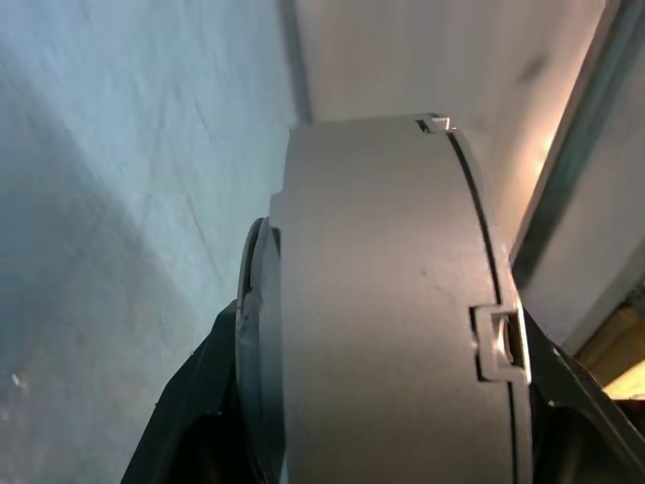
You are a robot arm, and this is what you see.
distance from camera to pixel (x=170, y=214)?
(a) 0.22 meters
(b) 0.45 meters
a

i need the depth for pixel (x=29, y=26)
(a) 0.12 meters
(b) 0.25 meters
a

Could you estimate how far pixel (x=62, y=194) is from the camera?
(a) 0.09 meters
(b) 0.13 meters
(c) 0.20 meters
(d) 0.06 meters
b

